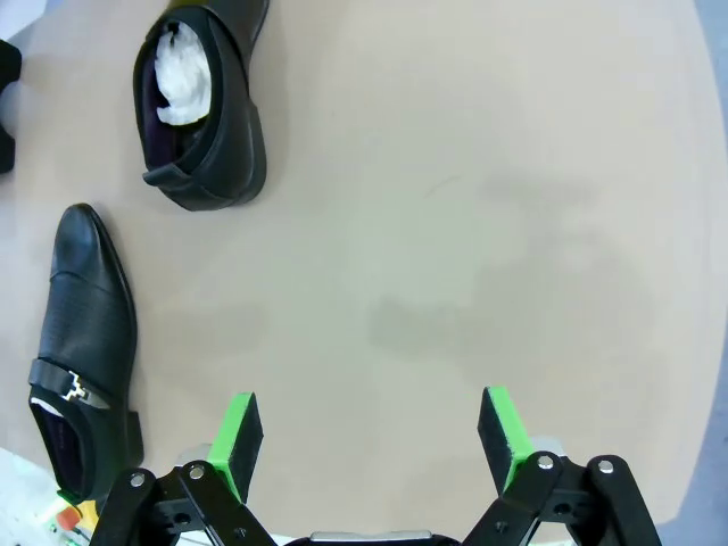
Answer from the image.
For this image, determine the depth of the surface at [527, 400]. Maybe 11.4 inches.
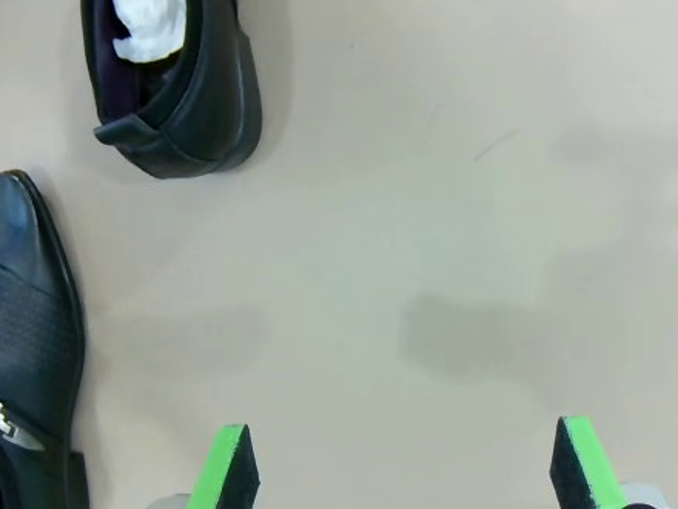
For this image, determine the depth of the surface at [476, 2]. Maybe 10.6 inches.
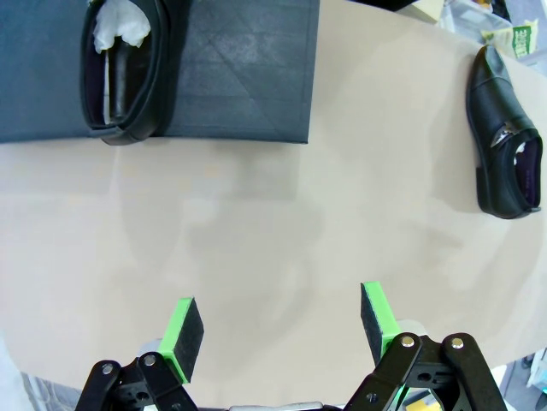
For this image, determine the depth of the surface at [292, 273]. Maybe 15.2 inches.
